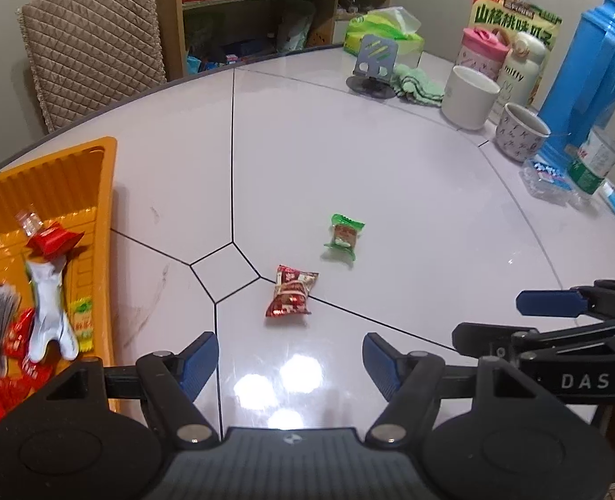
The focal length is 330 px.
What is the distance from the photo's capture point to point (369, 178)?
14.55 inches

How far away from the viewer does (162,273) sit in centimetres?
26.8

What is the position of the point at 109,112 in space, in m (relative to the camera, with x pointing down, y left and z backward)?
(-0.215, 0.304, -0.414)

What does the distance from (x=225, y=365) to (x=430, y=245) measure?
22.6 cm

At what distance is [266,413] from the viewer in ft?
0.70

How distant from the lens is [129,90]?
2.885ft

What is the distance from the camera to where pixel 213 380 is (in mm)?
222

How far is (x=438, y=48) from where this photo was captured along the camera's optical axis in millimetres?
1055

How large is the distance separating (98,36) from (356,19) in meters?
0.75

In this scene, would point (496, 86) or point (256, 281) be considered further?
point (496, 86)

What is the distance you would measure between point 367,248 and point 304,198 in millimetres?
85

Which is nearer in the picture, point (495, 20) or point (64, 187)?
point (64, 187)

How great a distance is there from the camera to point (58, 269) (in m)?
0.24

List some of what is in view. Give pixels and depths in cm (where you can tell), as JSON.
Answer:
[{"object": "blue jug", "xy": [585, 78]}, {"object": "water bottle", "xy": [602, 150]}, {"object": "orange basket", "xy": [107, 184], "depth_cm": 23.4}, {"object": "red-brown packet", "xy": [292, 291], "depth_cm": 25.5}]

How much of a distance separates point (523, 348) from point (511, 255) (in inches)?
9.75

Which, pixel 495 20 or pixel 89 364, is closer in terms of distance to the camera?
pixel 89 364

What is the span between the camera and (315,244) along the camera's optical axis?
0.30 m

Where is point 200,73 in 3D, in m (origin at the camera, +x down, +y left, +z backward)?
(-0.310, 0.183, -0.499)
